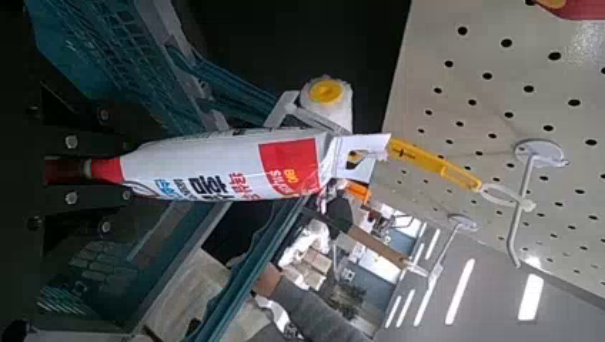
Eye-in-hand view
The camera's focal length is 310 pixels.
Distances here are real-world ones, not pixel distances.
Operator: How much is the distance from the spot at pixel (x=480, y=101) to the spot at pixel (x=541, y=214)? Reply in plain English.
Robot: Looks like 16.5 centimeters.
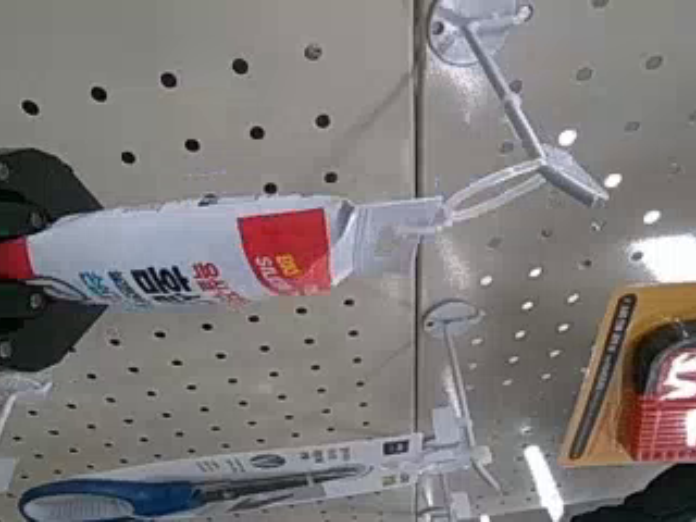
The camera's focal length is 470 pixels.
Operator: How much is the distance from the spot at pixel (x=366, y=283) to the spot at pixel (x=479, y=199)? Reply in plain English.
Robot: Looks like 7.7 centimeters.
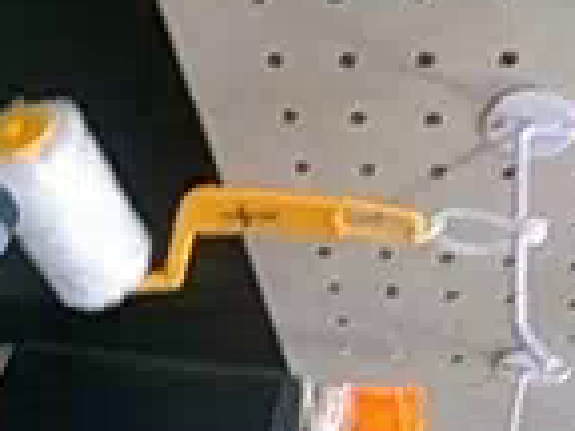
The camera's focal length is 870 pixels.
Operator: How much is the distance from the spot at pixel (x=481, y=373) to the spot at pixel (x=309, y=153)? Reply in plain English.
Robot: Looks like 17.7 centimeters.
